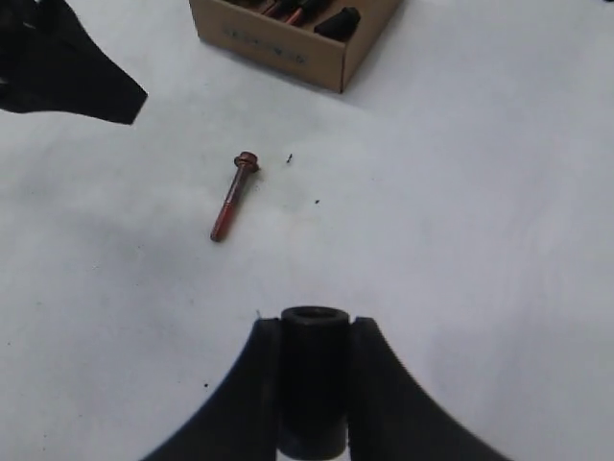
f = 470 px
1. Would pixel (247, 292) be more than 0.2 meters from the camera in this shot?
yes
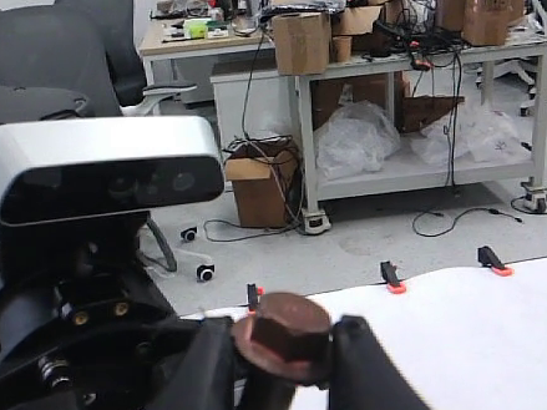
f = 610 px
2. Would pixel (269, 126) be more than 7 meters from the camera in this shot?
no
